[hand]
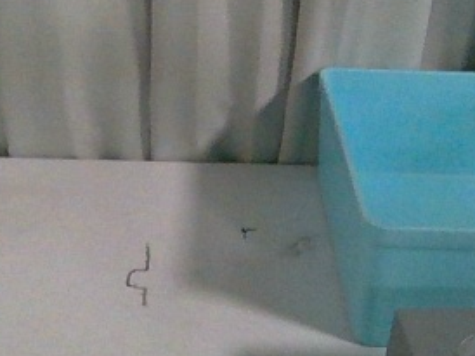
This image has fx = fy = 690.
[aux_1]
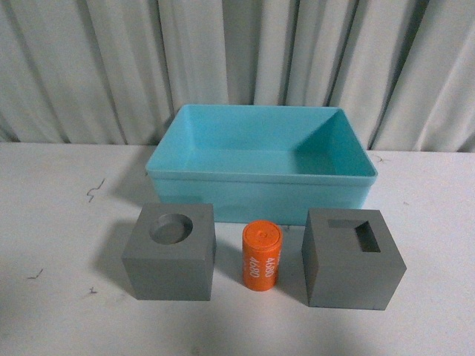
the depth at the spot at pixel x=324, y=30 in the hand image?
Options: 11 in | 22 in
22 in
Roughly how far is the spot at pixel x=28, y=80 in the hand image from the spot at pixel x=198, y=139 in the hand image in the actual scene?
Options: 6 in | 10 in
6 in
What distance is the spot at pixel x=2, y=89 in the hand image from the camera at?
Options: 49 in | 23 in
23 in
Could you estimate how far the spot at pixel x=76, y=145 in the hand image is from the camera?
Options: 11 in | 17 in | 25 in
25 in
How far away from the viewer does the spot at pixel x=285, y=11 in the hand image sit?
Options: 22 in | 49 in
22 in
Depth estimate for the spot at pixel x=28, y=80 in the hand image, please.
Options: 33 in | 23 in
23 in
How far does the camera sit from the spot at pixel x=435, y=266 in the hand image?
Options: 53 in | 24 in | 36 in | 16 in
16 in
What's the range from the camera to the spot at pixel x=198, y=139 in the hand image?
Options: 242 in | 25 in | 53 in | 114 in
25 in
